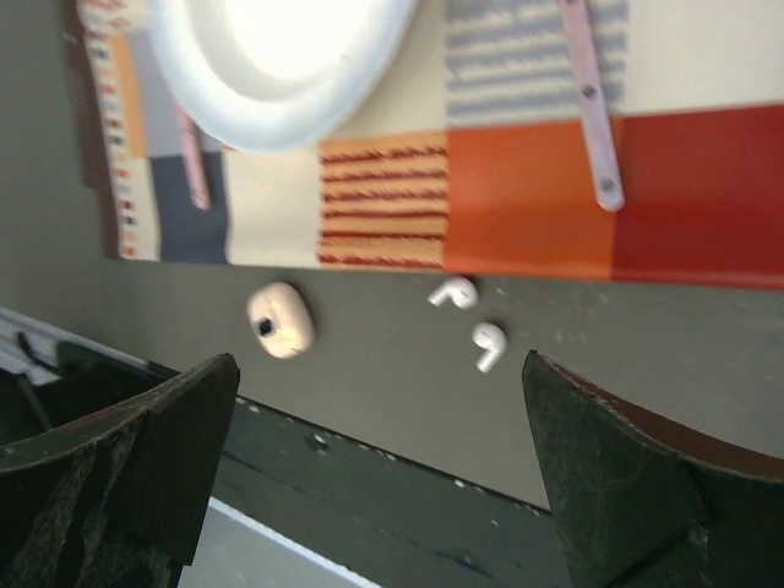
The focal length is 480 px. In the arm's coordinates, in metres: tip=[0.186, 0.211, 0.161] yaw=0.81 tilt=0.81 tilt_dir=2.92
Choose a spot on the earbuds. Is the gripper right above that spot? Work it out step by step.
Earbuds: pixel (461, 293)
Going straight down, the gripper lands at: (508, 287)
Offset right in the picture ≈ -0.026 m
Offset up in the picture ≈ -0.005 m
Picture right, in the arm's axes = (cos(yaw), sin(yaw)) = (cos(0.81), sin(0.81)) = (0.689, 0.724)
Picture up, in the arm's axes = (-sin(yaw), cos(yaw)) = (-0.724, 0.689)
Move = offset right × picture right + offset up × picture up = -0.026 × (0.689, 0.724) + (-0.005) × (-0.724, 0.689) = (-0.014, -0.022) m
Target = tip + move = (0.186, 0.211) + (-0.014, -0.022) = (0.172, 0.189) m
Length of the move = √((-0.014)² + (-0.022)²) = 0.026 m
Lined up (within 0.02 m)? 0.026 ≥ 0.02, so no
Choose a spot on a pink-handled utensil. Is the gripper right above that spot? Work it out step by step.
Pink-handled utensil: pixel (591, 99)
Going straight down, the gripper lands at: (508, 287)
Offset right in the picture ≈ 0.039 m
Offset up in the picture ≈ 0.099 m
Picture right, in the arm's axes = (cos(yaw), sin(yaw)) = (cos(0.81), sin(0.81)) = (0.689, 0.724)
Picture up, in the arm's axes = (-sin(yaw), cos(yaw)) = (-0.724, 0.689)
Move = offset right × picture right + offset up × picture up = 0.039 × (0.689, 0.724) + 0.099 × (-0.724, 0.689) = (-0.045, 0.096) m
Target = tip + move = (0.186, 0.211) + (-0.045, 0.096) = (0.141, 0.307) m
Length of the move = √((-0.045)² + 0.096²) = 0.106 m
Lined up (within 0.02 m)? 0.106 ≥ 0.02, so no
